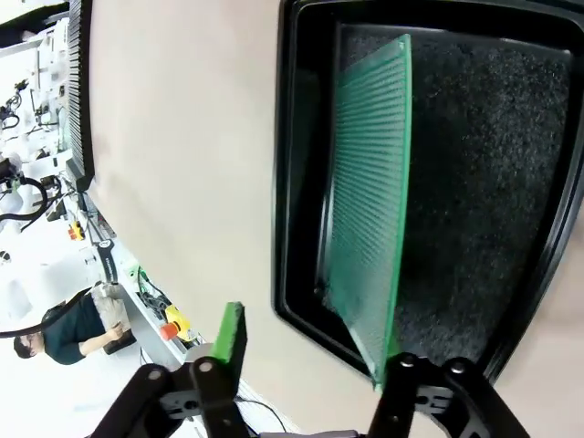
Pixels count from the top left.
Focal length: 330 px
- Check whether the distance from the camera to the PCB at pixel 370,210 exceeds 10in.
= no
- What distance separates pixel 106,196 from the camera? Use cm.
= 59.7
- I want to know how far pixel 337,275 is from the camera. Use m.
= 0.180
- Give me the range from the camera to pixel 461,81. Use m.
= 0.110
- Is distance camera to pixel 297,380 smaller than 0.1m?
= no
